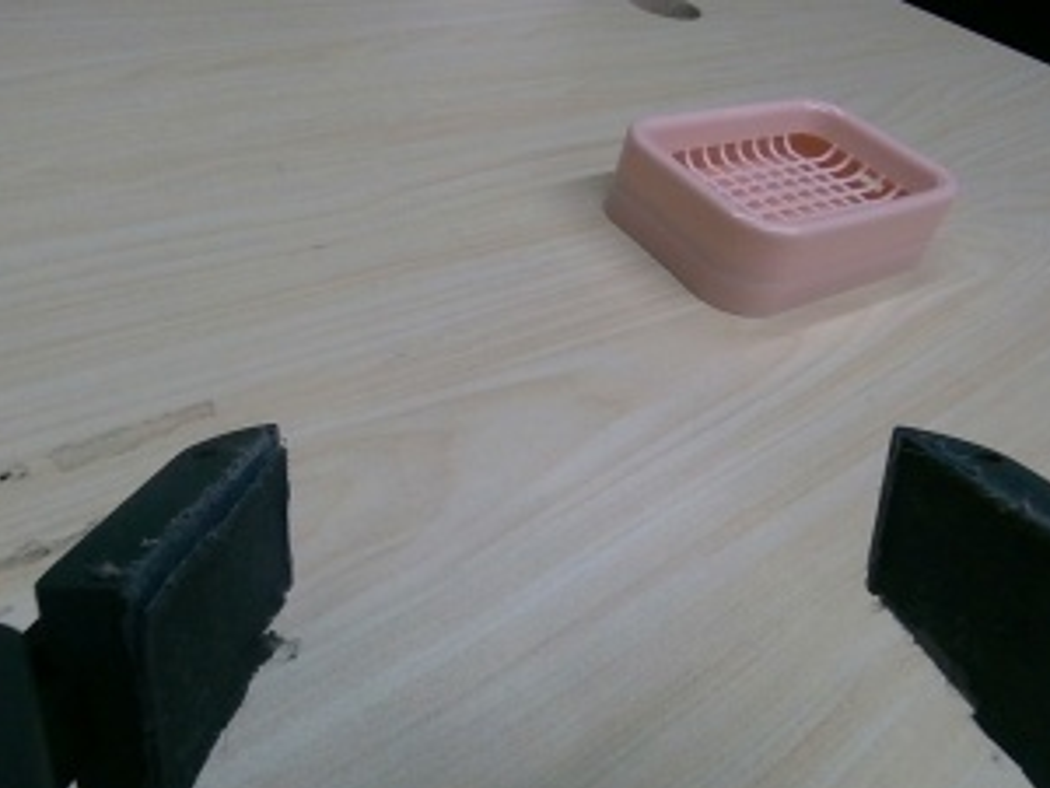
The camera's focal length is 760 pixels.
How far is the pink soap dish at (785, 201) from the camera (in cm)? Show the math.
True size ≈ 13.1 cm
Opposite edges: (616, 226), (953, 186)
Size in pixels = √((953 − 616)² + (226 − 186)²) = 339 px
Distance = focal length × true size / size in pixels = 760 × 13.1 / 339 = 29.4 cm
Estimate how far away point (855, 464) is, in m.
0.224
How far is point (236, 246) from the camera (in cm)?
24.9
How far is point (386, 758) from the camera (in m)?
0.147
